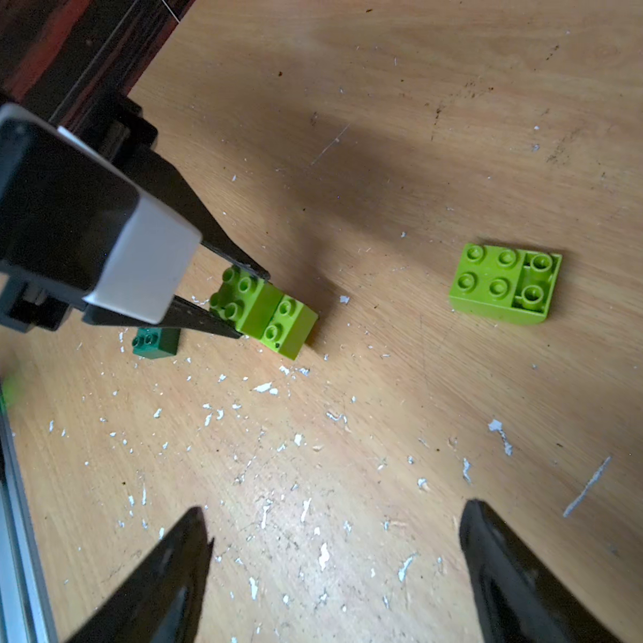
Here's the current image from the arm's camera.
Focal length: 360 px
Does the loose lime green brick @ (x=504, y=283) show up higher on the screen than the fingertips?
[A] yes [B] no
A
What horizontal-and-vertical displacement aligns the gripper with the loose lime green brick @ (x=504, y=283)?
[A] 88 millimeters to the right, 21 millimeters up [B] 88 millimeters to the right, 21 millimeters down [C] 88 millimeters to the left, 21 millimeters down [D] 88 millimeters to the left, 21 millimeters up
A
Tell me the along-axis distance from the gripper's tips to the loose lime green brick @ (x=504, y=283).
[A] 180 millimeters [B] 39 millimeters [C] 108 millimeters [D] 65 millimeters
C
